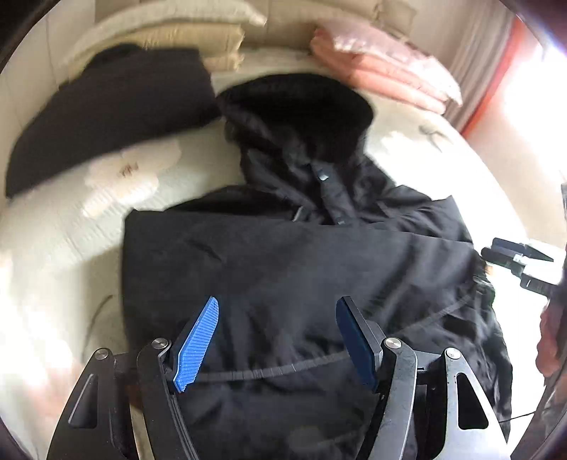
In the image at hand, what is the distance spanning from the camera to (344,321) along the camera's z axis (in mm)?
97

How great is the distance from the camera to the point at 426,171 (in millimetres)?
450

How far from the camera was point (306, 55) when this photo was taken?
0.837 m

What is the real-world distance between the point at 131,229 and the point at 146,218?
0.020m

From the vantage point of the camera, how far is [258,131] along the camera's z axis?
1.003ft

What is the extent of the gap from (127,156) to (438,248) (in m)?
0.495

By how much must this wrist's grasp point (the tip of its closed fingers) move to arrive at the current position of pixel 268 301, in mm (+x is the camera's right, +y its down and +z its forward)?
(-9, 13, 38)

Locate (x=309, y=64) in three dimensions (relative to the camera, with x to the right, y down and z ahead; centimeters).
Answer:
(13.3, -80.3, 73.4)

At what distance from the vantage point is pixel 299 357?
14.8 cm

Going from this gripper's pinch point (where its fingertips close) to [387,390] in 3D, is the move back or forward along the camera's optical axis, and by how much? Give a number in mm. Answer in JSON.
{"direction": "back", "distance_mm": 80}

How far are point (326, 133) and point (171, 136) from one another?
28.9 cm

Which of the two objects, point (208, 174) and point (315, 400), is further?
point (208, 174)

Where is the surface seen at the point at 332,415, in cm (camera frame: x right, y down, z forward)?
(4.0, 13.2, 12.3)

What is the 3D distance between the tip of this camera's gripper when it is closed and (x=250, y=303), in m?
0.044

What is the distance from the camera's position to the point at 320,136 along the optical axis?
357mm

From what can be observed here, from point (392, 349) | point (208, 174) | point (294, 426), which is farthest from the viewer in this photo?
point (208, 174)

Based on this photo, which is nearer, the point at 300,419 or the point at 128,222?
the point at 300,419

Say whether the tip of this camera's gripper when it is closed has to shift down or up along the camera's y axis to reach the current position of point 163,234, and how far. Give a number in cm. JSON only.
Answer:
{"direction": "up", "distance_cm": 4.1}

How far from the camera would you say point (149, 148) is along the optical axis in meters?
0.308

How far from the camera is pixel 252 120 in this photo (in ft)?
1.036

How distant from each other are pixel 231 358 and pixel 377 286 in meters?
0.144

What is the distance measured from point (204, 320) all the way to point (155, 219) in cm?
14.9

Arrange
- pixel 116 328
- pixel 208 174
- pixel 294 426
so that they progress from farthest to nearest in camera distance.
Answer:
pixel 208 174 → pixel 116 328 → pixel 294 426

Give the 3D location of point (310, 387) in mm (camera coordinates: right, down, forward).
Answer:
(22, 109, 135)

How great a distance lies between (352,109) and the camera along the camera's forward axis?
345 mm

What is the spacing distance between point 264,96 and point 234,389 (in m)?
0.417
